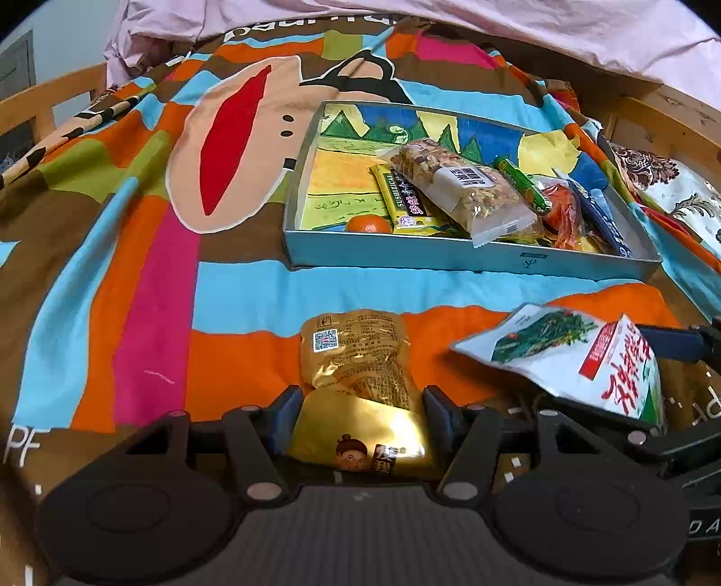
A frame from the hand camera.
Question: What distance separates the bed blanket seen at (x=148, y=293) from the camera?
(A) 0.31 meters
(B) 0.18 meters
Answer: B

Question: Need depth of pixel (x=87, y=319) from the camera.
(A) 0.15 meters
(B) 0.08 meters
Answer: A

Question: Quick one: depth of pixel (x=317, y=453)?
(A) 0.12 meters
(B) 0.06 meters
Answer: A

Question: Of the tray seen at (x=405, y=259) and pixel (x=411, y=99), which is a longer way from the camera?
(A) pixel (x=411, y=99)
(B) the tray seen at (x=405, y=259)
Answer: A

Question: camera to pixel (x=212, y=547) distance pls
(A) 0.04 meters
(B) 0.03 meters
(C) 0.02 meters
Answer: A

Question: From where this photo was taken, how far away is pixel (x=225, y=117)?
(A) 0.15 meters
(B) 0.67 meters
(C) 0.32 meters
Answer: C

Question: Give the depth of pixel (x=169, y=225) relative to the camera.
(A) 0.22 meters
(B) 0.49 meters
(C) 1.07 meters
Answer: A

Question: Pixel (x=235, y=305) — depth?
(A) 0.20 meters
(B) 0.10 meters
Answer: A

